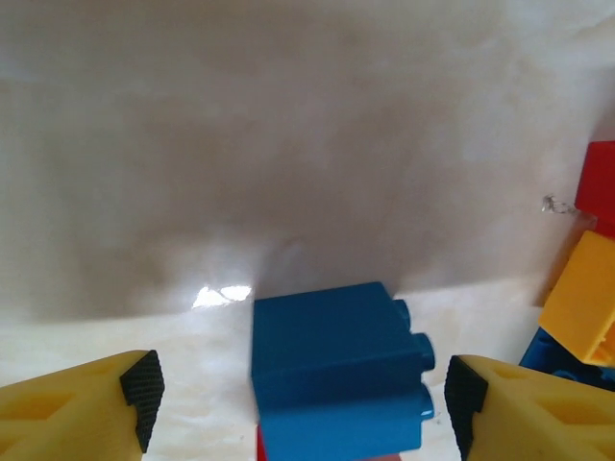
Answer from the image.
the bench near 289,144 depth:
3.7 inches.
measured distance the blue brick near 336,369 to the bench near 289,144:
2.1 inches.
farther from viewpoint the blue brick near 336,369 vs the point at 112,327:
The point at 112,327.
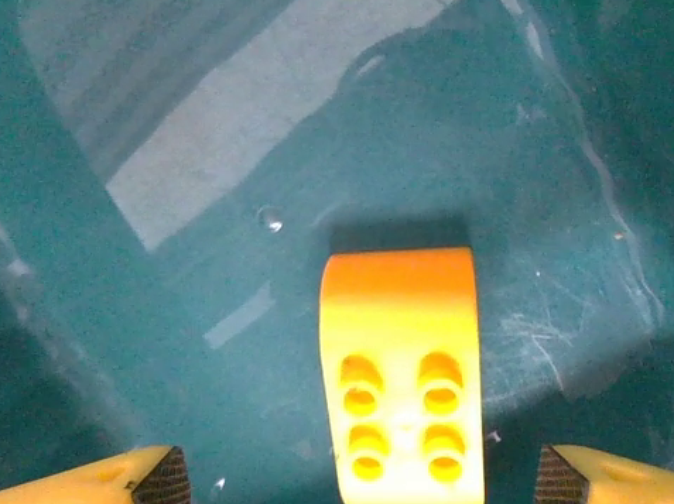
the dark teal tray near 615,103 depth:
3.8 inches.
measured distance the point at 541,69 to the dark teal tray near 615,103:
0.6 inches.
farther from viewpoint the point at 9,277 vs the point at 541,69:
The point at 9,277.
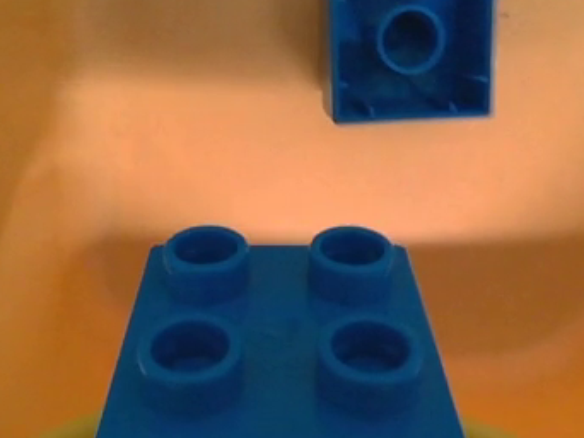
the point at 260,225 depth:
6.3 inches.
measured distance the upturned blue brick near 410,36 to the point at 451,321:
2.9 inches.
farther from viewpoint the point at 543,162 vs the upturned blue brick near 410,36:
The point at 543,162.
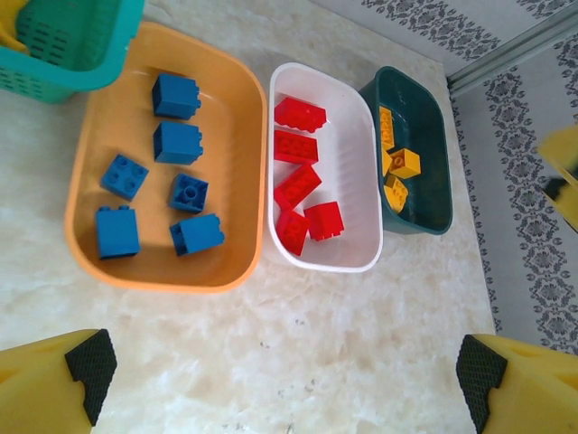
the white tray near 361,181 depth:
18.6 inches.
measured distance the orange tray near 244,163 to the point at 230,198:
1.6 inches.
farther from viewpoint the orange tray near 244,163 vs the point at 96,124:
The orange tray near 244,163.
